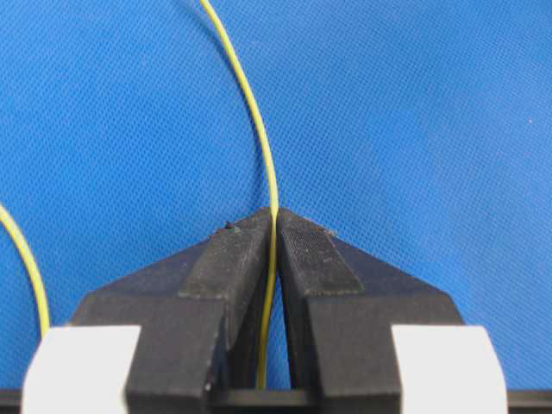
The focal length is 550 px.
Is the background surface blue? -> Yes, it's blue.
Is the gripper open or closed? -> The gripper looks closed, with its fingertips nearly touching.
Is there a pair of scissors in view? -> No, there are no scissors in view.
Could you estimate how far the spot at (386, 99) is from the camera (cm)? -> 15.8
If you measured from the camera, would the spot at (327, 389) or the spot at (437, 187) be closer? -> spot at (327, 389)
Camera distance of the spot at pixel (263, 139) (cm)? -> 14.6
